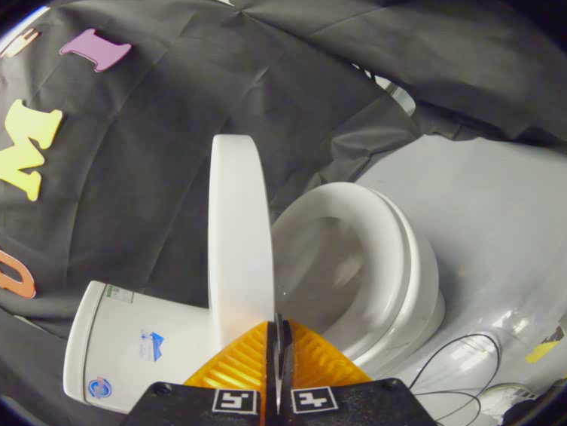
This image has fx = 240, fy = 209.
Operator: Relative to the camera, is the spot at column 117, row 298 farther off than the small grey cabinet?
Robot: not in frame
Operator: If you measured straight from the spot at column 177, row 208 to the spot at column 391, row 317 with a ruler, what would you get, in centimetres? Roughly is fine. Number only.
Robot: 91
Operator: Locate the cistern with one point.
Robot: column 129, row 350
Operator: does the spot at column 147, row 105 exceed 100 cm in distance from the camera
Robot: no
